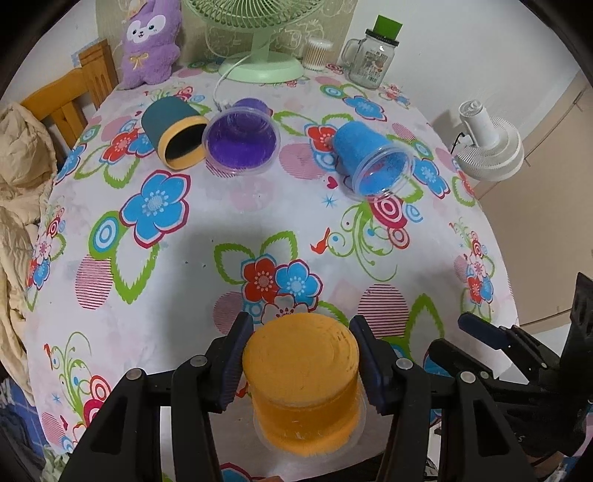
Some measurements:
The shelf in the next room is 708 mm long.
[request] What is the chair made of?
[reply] Wood
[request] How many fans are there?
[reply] There are two fans.
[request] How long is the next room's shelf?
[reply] The shelf in the next room is 708 mm long.
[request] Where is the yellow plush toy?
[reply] The plush toy is purple, not yellow, and it's at the far left of the table.
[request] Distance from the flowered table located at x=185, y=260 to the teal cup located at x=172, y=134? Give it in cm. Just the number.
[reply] 12.5
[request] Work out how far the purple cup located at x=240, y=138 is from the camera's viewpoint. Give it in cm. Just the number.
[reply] 24.7
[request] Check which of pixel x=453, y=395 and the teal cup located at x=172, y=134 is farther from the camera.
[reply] teal cup located at x=172, y=134
